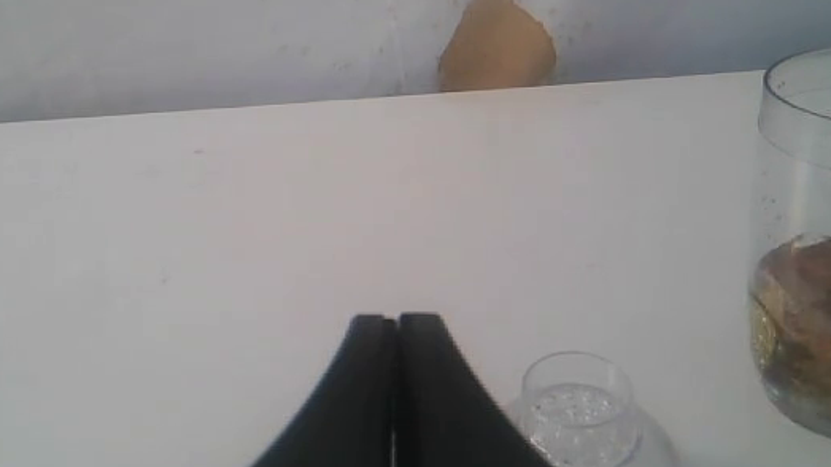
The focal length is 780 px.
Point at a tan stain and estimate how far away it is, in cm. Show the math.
Location: (496, 42)
Edges: (455, 32), (548, 32)
Size in the image = 548 - 455 = 93 px
Physical size ≈ 8.1 cm
Distance = focal length × physical size / size in the image = 780 × 8.1 / 93 = 67.9 cm
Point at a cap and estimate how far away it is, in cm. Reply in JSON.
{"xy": [595, 431], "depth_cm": 29.1}
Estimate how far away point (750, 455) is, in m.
0.33
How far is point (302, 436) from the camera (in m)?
0.08
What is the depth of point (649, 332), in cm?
40.4
